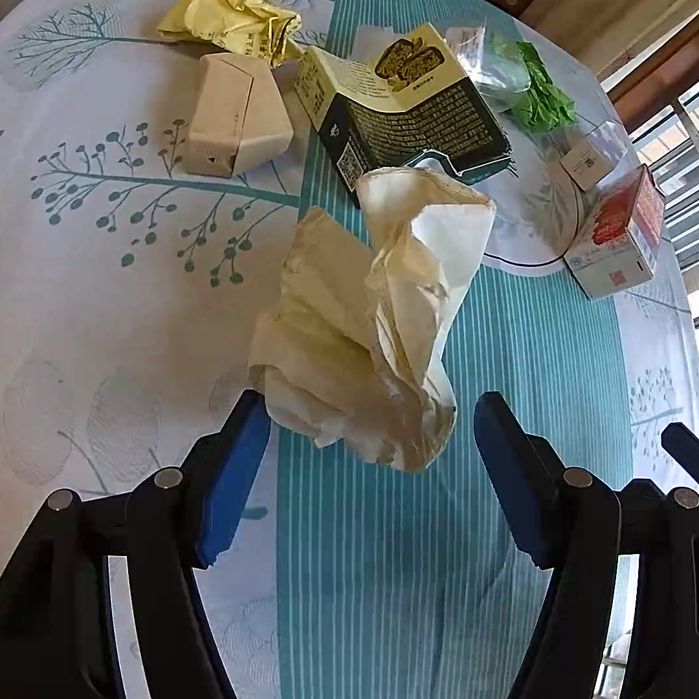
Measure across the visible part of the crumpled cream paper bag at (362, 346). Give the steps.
True size: about 8.6 cm
Edge pixels: (335, 443), (414, 169)
Size in pixels = sqrt((414 - 335)^2 + (443 - 169)^2) = 285 px
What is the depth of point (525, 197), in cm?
24.4
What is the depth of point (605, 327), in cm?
23.7
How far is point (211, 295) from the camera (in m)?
0.140
